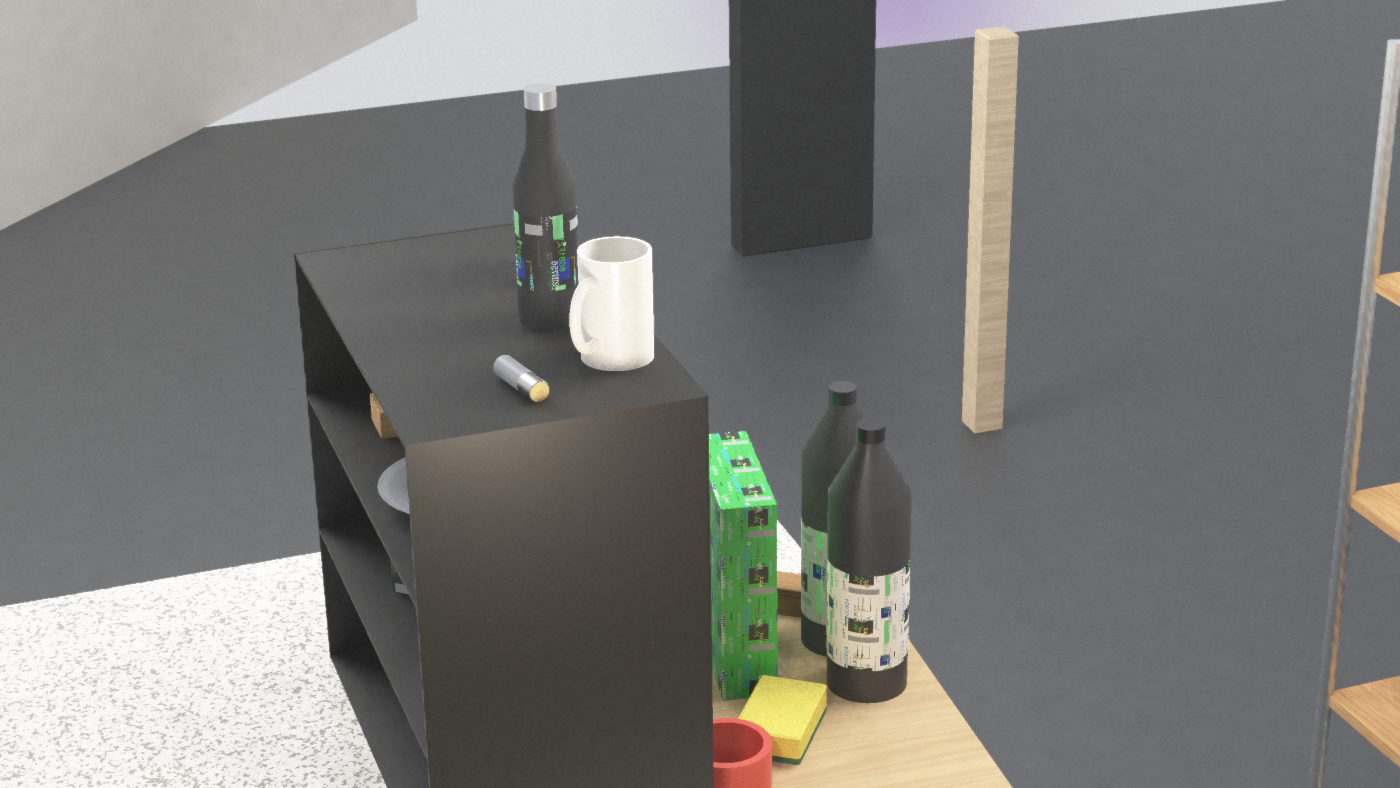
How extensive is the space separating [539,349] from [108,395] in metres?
3.127

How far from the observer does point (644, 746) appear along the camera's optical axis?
2.315 m

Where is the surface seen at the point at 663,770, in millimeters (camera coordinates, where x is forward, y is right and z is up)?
(2334, -35, -360)

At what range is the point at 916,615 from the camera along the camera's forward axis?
4.311 m

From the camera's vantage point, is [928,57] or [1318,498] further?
[928,57]

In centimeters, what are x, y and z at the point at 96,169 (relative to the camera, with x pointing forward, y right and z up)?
(644.9, -159.3, 59.3)

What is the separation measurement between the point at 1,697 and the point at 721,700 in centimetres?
78.5

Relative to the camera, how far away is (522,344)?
2.302 m

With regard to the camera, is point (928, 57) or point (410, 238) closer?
point (410, 238)

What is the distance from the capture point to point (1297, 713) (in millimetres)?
4002

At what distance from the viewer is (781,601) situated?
9.164 ft

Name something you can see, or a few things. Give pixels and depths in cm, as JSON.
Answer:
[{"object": "sponge", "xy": [787, 714], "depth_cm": 254.6}]

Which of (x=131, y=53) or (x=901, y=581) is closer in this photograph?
(x=901, y=581)

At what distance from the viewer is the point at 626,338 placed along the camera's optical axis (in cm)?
223.1

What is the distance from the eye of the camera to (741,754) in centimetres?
251.9

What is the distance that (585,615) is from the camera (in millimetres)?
2235

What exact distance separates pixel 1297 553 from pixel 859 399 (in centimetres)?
103.8

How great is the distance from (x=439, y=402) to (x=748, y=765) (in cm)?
52.2
